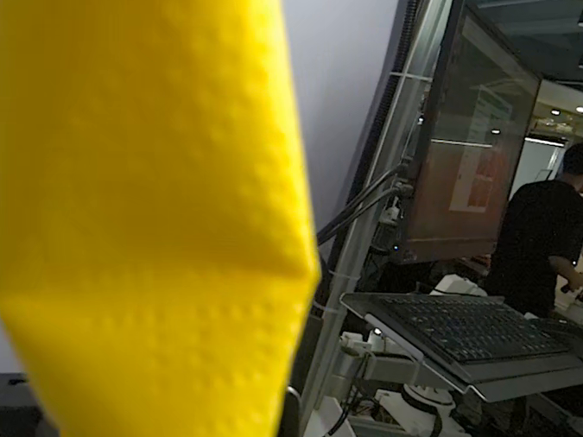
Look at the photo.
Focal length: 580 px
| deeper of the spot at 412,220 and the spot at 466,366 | the spot at 466,366 |
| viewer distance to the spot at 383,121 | 75 centimeters |
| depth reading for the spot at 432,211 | 65 centimeters |
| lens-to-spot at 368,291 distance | 79 centimeters |
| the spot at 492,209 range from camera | 82 centimeters |
